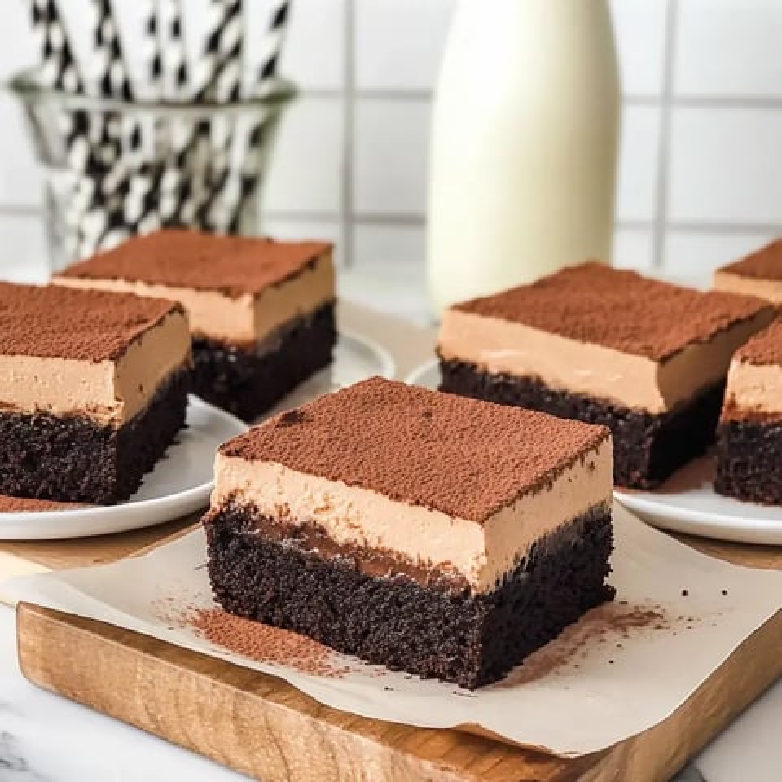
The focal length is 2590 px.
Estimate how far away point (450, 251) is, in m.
0.734
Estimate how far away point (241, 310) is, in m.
0.655
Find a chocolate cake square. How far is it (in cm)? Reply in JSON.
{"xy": [412, 528], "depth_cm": 49.9}
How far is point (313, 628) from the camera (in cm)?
52.0
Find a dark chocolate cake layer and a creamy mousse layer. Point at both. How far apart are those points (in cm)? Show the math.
Dark chocolate cake layer: pixel (412, 605), depth: about 50.5 cm
Creamy mousse layer: pixel (417, 522), depth: about 49.7 cm
Offset across the image: about 1.7 cm
Depth offset = 50.5 - 49.7 = 0.8 cm
Distance = sqrt(offset across the image^2 + depth offset^2) = sqrt(1.7^2 + 0.8^2) = 1.9 cm
